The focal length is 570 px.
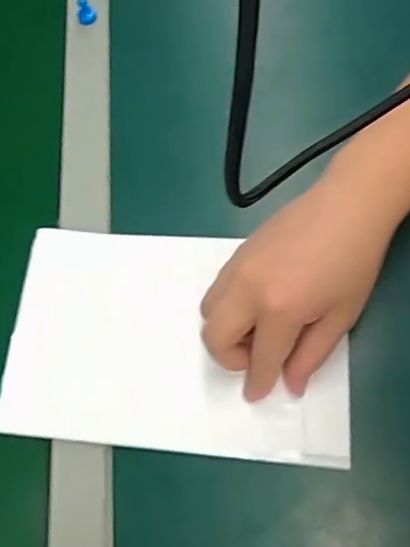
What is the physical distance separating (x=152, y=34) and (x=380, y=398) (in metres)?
0.470

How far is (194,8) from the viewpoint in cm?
62.2

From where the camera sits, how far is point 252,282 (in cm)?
35.1

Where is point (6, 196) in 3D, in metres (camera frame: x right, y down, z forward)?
(-0.269, -0.109, 0.755)

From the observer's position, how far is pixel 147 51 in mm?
654

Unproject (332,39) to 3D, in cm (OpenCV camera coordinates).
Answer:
(22.9, -42.6, 98.1)

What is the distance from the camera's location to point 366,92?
1080mm

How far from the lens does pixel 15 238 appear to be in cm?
76.1

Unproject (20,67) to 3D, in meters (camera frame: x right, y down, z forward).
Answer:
(-0.327, -0.370, 0.963)

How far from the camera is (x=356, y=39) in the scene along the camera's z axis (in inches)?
39.11

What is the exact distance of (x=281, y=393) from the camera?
392 millimetres

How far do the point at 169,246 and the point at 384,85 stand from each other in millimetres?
819

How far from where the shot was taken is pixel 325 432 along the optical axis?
386 millimetres

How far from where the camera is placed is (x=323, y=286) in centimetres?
33.3

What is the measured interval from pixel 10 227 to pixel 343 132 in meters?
0.615
